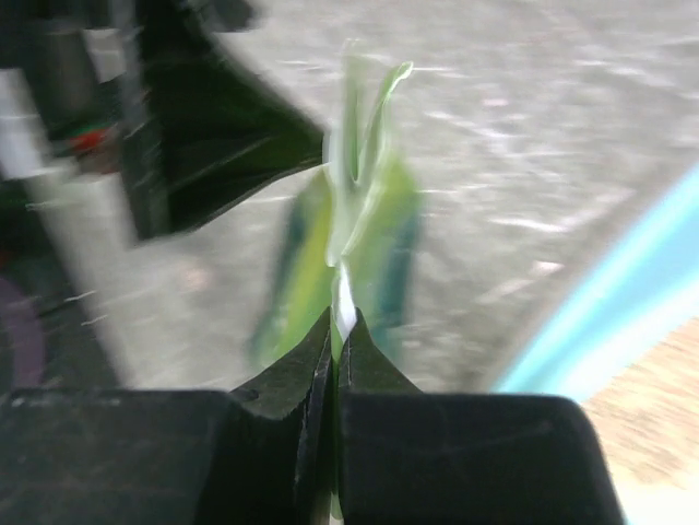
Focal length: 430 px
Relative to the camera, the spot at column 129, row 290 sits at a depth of 39.3cm.
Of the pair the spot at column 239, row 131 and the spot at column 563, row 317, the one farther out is the spot at column 563, row 317.
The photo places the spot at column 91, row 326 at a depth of 38.8cm.
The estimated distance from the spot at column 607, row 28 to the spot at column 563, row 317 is 32.9cm.
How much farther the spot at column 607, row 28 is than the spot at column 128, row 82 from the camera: 35.0cm.
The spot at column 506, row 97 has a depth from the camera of 43.8cm.
